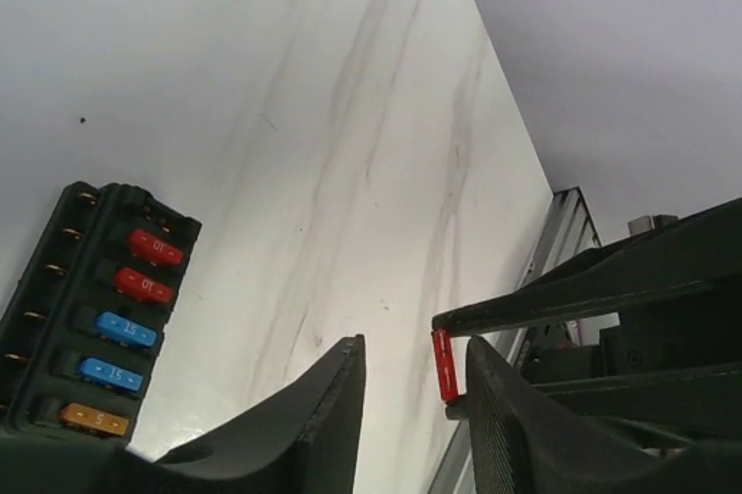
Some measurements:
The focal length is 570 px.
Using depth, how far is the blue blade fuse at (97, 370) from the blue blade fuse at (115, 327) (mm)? The blue blade fuse at (97, 370) and the blue blade fuse at (115, 327) sit about 15 mm from each other.
